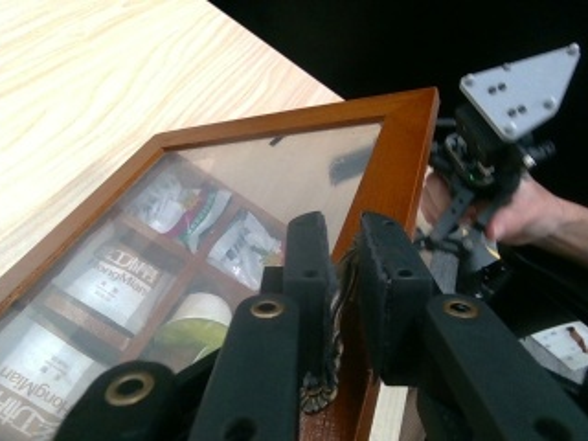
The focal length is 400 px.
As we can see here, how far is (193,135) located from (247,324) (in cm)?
22.8

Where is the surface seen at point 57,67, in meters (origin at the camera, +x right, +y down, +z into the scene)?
(-0.206, -0.134, 0.350)

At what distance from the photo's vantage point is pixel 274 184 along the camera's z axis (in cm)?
20.9

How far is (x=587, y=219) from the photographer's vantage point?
361mm

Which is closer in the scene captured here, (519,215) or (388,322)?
(388,322)

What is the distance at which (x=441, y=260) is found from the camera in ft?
4.825

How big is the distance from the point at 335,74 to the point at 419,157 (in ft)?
2.528

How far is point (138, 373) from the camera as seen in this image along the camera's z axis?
0.061 meters

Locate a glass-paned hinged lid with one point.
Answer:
(282, 173)

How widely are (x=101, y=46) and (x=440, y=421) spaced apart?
43.0 cm

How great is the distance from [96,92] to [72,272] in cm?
20.2

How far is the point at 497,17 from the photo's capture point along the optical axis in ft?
2.325

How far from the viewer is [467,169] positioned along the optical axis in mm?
285

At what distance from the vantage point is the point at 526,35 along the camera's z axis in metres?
0.717

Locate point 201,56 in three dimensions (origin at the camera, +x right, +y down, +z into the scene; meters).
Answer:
(-0.103, -0.183, 0.445)

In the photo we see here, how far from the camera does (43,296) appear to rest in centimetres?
20.8

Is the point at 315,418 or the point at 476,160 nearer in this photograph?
the point at 315,418

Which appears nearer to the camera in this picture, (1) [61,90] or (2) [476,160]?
(2) [476,160]
